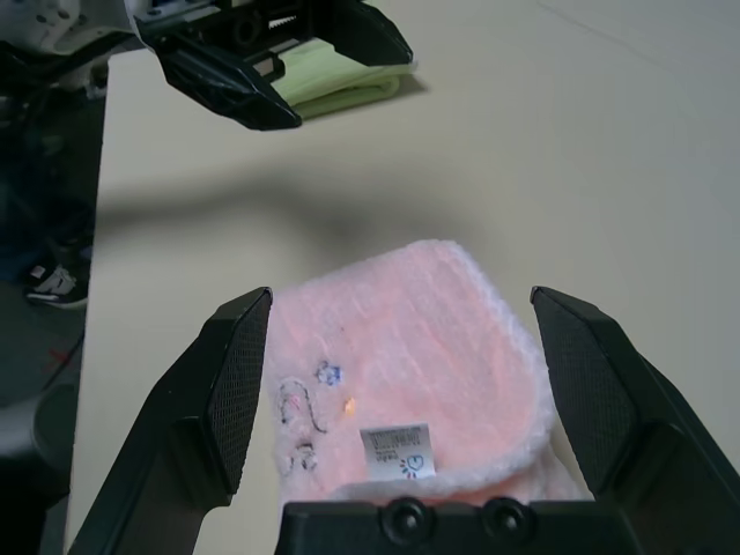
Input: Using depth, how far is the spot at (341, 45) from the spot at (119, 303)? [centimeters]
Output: 22.9 cm or so.
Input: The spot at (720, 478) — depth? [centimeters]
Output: Looks like 6.4 cm.
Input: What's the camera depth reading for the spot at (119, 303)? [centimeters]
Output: Around 32.1 cm.
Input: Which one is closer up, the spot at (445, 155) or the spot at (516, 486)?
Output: The spot at (516, 486).
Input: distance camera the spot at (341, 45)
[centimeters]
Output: It's roughly 26.6 cm from the lens.
